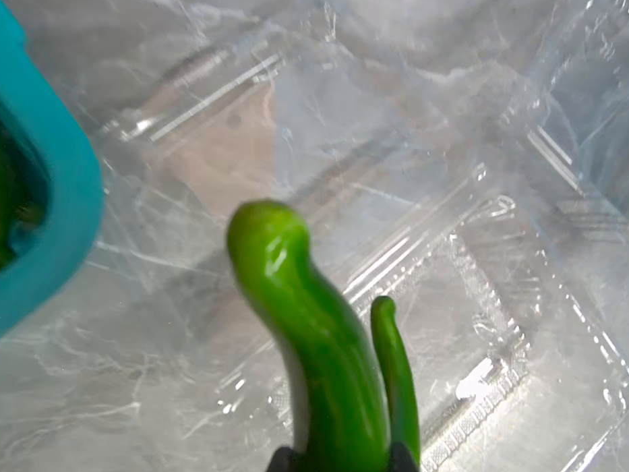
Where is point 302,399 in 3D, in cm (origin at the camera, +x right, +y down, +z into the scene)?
(-0.2, 2.7, 8.3)

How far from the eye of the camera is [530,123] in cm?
28.0

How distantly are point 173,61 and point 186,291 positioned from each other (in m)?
0.12

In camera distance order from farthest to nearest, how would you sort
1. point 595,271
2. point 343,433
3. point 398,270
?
point 595,271 > point 398,270 > point 343,433

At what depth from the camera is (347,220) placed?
0.26 m

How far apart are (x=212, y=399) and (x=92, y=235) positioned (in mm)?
128

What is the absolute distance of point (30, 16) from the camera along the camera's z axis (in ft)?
0.78

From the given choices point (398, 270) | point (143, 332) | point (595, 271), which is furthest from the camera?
point (595, 271)

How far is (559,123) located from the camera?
11.17 inches

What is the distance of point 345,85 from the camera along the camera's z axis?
0.859ft

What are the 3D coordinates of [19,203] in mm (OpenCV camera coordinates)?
(-123, -14, 199)

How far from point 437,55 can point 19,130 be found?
8.83 inches

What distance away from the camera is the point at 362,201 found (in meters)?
0.26

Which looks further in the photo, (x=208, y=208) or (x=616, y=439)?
(x=616, y=439)

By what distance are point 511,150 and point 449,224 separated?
6.3cm

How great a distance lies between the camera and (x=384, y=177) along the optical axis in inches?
10.32

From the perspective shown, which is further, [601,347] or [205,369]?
[601,347]

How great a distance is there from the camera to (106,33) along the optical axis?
0.797 ft

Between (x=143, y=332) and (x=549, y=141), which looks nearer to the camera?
(x=143, y=332)

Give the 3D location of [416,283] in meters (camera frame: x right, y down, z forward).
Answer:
(0.060, 0.025, 0.261)

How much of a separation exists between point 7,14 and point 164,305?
0.14 m

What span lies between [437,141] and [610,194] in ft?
0.41

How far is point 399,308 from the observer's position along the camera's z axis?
25.9cm
